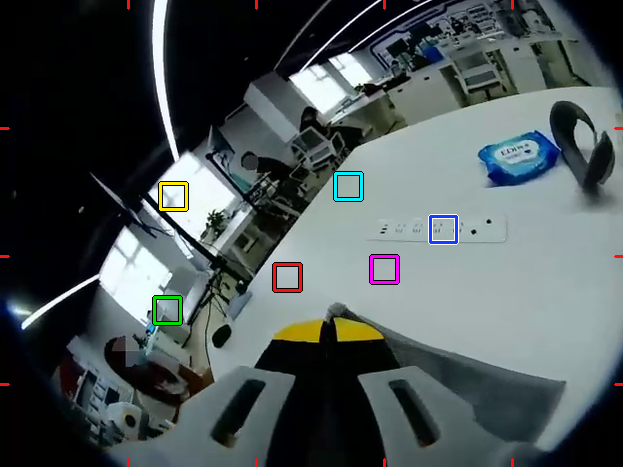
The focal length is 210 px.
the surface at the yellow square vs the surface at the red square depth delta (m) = 2.906
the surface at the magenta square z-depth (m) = 0.357
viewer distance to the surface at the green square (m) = 3.087
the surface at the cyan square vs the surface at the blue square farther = surface at the cyan square
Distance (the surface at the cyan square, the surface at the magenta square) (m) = 0.443
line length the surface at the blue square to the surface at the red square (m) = 0.430
